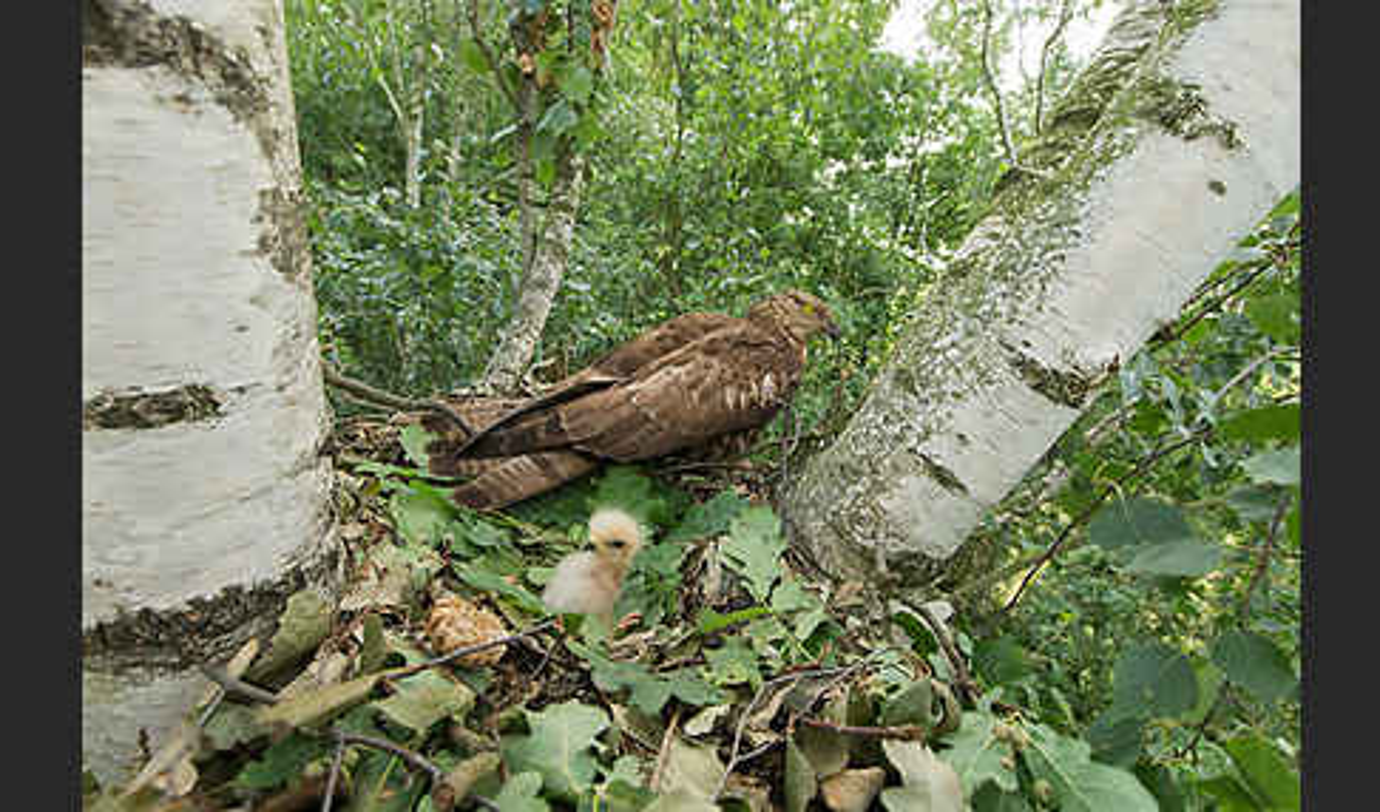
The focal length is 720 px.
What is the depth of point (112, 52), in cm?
41.6
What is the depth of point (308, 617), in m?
0.504
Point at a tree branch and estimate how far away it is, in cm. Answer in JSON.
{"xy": [390, 398], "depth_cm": 88.1}
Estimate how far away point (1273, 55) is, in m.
0.605
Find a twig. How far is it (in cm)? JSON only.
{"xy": [1094, 506], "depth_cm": 67.4}
